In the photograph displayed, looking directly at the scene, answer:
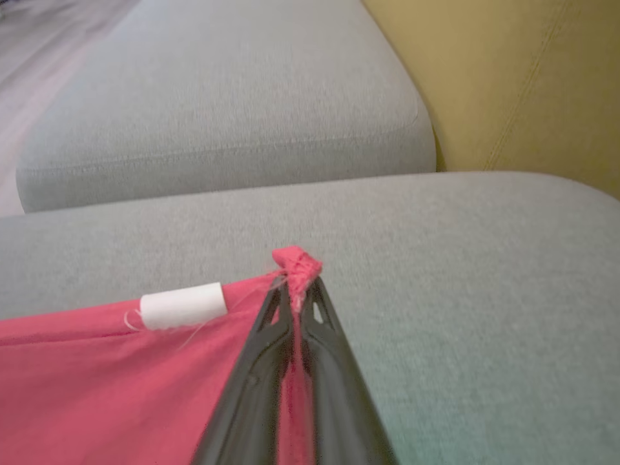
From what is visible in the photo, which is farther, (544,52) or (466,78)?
(466,78)

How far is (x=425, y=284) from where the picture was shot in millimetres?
191

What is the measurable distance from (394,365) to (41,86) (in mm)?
1837

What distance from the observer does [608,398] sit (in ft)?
0.48

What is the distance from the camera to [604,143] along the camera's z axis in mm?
339

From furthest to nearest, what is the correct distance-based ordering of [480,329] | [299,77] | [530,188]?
[299,77], [530,188], [480,329]

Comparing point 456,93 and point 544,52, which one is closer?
point 544,52

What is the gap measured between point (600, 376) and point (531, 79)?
0.893 ft

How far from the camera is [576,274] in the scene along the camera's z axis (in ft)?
0.66

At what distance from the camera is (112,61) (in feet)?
1.56

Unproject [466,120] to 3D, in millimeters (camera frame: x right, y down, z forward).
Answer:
(182, -130, 390)

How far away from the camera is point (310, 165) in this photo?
14.74 inches

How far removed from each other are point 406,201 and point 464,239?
5.4 centimetres

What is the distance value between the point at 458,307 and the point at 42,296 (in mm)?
253

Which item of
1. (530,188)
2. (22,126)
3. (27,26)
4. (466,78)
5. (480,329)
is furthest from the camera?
(27,26)

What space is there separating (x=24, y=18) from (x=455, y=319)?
3.31m

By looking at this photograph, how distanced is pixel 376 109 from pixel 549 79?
0.543 feet

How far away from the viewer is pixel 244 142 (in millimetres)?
367

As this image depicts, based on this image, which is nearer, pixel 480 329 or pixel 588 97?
pixel 480 329

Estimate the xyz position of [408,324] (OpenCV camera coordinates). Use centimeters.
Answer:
(5.3, 5.0, 17.2)

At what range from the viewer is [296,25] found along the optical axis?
52.5 cm

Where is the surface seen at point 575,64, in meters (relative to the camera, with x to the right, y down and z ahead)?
(0.229, -0.146, 0.288)

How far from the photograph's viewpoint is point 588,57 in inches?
11.10
